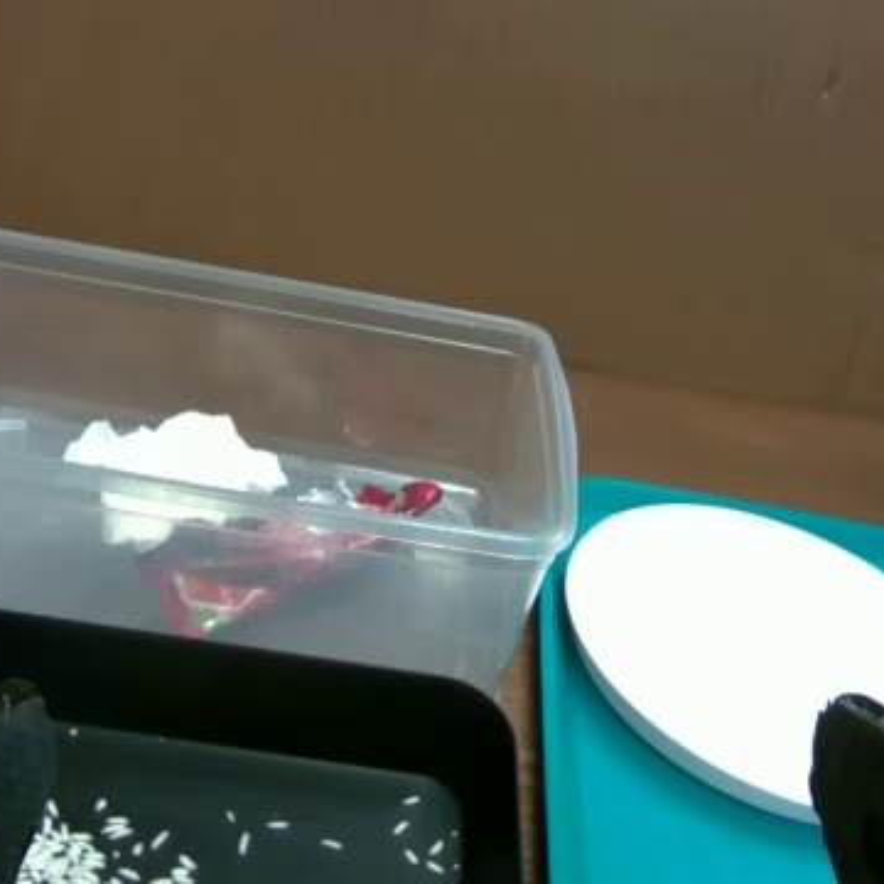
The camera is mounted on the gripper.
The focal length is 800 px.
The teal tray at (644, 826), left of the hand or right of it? right
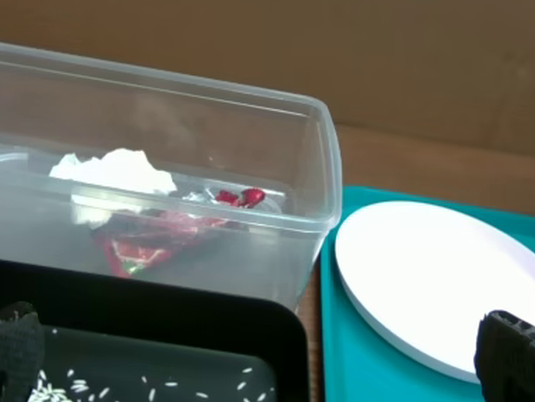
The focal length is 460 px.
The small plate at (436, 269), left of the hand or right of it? right
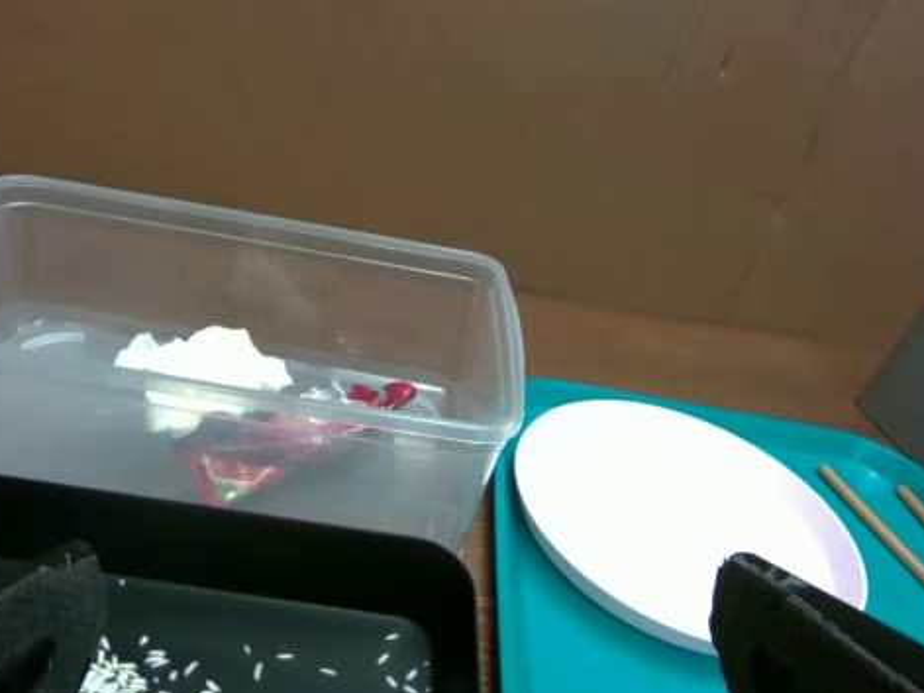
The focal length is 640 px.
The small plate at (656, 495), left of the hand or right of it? right
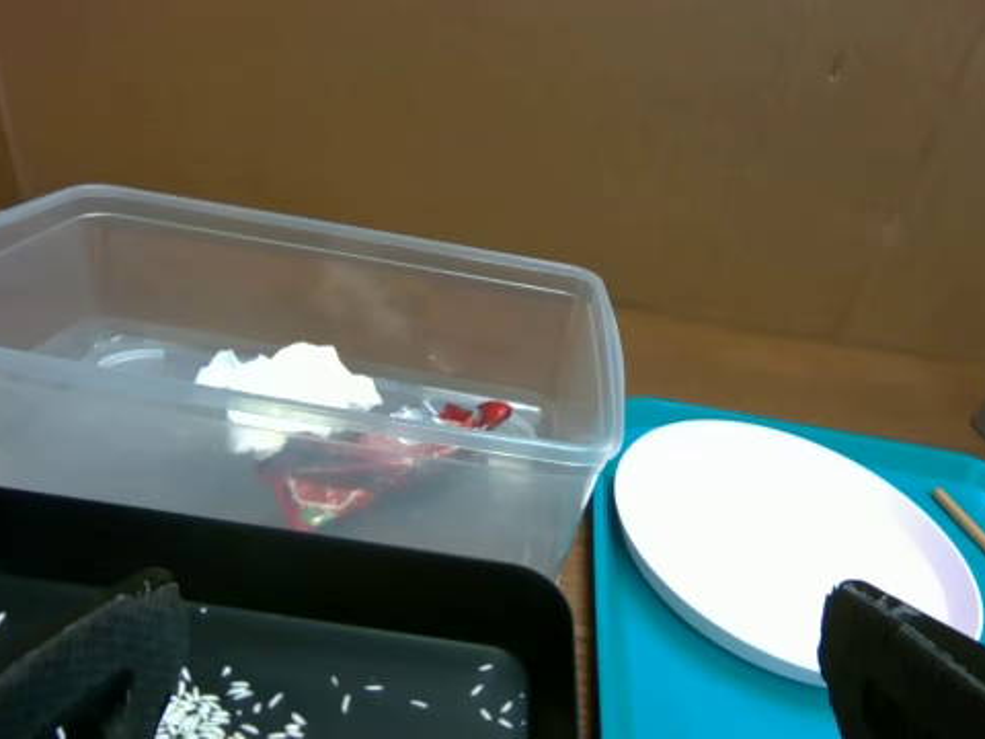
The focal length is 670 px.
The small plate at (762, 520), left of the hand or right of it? right
